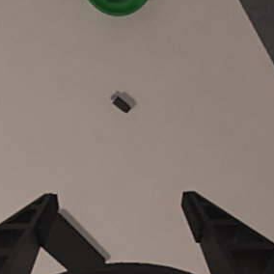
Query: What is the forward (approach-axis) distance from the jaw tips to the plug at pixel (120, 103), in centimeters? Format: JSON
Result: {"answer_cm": 16.3}
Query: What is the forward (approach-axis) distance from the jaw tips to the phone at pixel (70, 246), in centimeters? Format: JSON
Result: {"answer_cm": 14.5}
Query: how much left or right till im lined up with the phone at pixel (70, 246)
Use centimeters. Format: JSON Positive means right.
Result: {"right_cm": -8.9}
